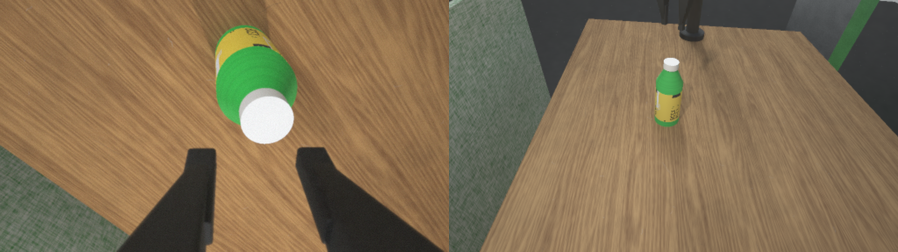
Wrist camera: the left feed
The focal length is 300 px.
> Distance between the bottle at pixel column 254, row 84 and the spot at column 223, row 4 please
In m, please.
0.134 metres
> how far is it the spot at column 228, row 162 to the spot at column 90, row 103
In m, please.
0.168 metres
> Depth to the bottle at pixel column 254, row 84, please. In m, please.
0.180 metres
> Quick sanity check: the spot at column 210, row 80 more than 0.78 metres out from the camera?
no
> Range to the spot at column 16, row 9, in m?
0.274 metres
